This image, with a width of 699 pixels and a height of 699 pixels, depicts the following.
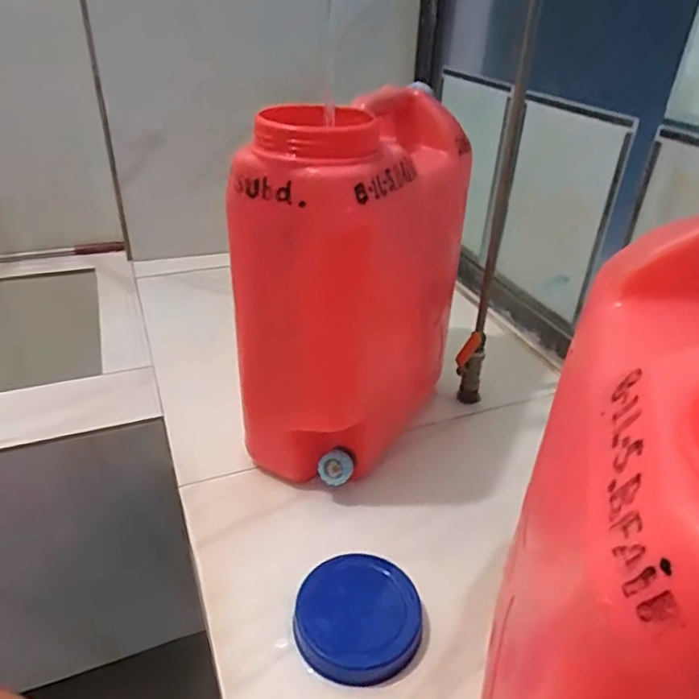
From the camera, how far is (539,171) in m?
0.95

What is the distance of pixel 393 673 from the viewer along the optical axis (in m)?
0.51

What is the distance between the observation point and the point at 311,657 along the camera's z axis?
50.8 cm

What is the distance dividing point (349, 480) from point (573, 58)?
25.87 inches

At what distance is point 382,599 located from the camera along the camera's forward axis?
542 millimetres

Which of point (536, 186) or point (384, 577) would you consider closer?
point (384, 577)

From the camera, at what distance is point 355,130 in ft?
1.63

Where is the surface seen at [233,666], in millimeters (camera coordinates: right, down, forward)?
(-104, 284, 514)

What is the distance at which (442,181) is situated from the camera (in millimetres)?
623

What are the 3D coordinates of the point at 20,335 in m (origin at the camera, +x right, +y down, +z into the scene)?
(-0.628, -0.027, 1.095)

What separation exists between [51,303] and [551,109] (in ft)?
3.10

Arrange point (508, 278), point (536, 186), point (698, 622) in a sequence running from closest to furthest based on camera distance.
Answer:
point (698, 622), point (536, 186), point (508, 278)

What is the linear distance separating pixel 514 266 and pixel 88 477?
79.4 cm

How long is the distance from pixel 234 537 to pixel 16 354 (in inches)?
28.47

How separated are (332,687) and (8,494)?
52.9 cm

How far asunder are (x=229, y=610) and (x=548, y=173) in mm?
812

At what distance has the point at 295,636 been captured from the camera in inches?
20.42

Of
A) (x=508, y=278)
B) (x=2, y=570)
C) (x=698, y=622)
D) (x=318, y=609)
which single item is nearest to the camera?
(x=698, y=622)

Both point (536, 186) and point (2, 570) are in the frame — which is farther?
point (536, 186)

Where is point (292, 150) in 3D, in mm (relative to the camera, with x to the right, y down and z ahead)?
(-48, -167, 483)

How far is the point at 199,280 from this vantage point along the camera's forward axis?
1.17 m

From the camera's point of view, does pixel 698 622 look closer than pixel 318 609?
Yes

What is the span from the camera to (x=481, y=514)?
26.60 inches
